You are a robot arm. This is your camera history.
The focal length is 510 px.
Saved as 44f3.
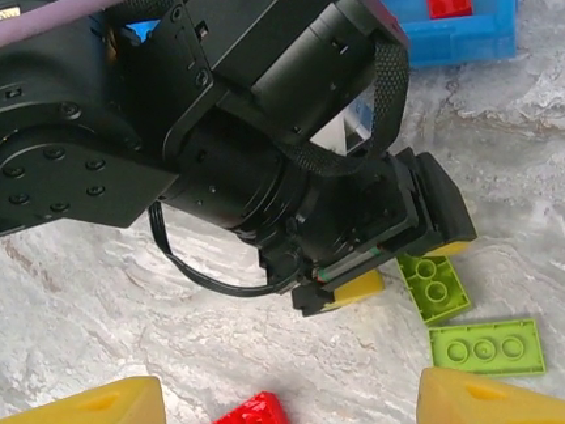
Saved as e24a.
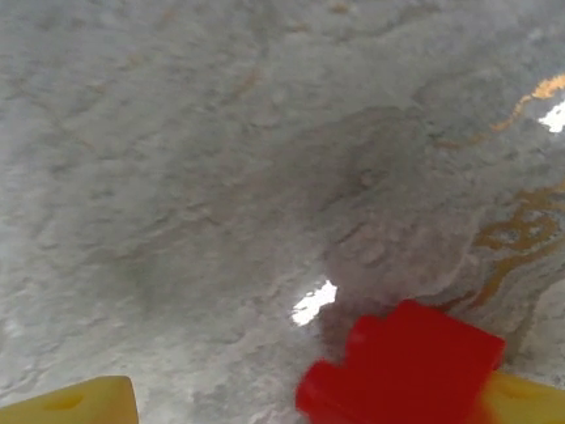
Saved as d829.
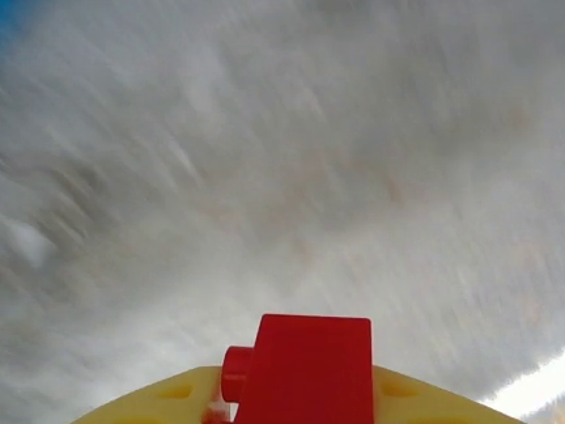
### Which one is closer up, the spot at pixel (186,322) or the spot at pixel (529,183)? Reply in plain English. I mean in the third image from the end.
In the depth comparison of the spot at pixel (186,322) and the spot at pixel (529,183), the closer one is the spot at pixel (529,183).

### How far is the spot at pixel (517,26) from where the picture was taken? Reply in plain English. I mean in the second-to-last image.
The distance between the camera and the spot at pixel (517,26) comes out to 74 mm.

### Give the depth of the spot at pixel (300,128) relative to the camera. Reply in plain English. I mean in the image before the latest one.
The depth at the spot at pixel (300,128) is 86 mm.

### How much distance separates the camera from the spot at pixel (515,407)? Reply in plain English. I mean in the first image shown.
The spot at pixel (515,407) is at a depth of 74 mm.

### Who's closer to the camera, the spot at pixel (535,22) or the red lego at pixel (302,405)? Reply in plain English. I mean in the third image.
Comparing the spot at pixel (535,22) with the red lego at pixel (302,405), the nearer to the camera is the red lego at pixel (302,405).

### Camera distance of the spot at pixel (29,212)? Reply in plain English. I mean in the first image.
The depth at the spot at pixel (29,212) is 169 mm.

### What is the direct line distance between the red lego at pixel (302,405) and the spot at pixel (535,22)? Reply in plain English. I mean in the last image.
A straight line from the red lego at pixel (302,405) to the spot at pixel (535,22) would be 167 mm long.

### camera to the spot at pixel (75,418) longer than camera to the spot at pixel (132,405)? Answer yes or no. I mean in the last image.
Yes.

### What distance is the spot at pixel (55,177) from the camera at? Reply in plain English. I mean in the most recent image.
From the lens, the spot at pixel (55,177) is about 256 mm away.

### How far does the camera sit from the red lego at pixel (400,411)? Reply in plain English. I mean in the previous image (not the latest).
From the lens, the red lego at pixel (400,411) is about 83 mm away.

